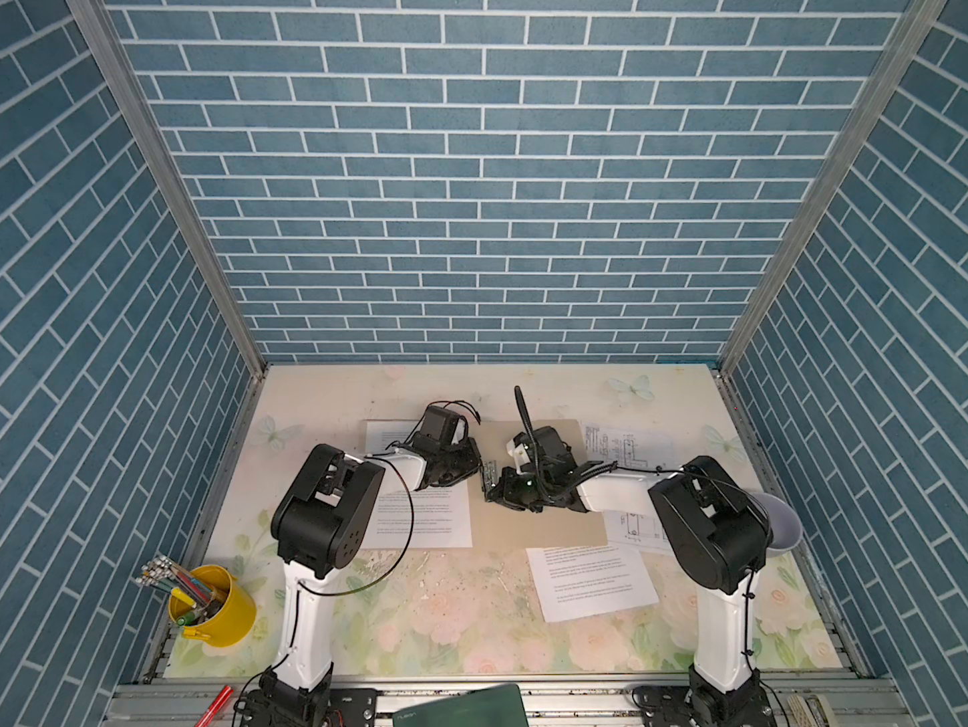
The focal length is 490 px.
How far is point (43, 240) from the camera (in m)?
0.642
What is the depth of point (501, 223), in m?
0.984
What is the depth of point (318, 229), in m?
0.996
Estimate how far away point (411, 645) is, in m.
0.822
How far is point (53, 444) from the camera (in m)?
0.657
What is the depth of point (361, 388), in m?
1.202
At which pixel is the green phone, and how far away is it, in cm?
(484, 717), 73.6 cm
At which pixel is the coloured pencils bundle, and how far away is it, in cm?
(190, 598), 75.6 cm
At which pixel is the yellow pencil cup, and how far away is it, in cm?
(210, 606), 73.2 cm
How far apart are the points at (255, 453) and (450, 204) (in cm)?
67.3
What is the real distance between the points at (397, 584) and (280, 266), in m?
0.702
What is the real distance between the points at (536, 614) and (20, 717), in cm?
71.5
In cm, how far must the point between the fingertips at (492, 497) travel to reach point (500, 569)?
14.6
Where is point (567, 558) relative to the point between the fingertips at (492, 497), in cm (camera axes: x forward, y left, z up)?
-7.2, -13.9, -10.2
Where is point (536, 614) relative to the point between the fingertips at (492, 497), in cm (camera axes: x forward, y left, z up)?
-13.8, -7.3, -17.8
